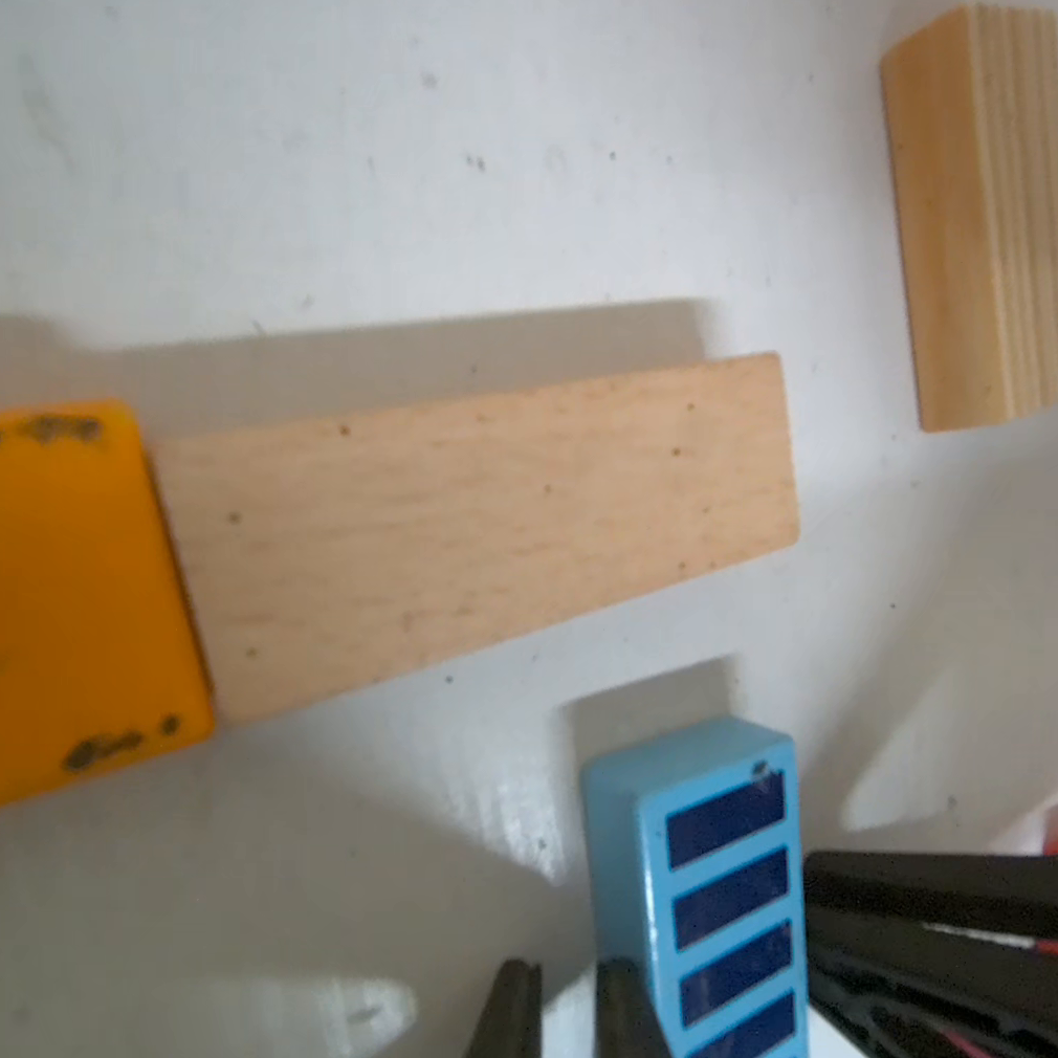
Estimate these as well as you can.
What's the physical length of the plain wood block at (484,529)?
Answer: About 7.2 cm, I think.
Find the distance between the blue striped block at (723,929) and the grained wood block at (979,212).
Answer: Close to 10.9 cm.
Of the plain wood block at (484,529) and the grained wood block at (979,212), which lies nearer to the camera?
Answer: The plain wood block is in front.
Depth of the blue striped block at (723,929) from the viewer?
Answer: I'd say 9.3 cm.
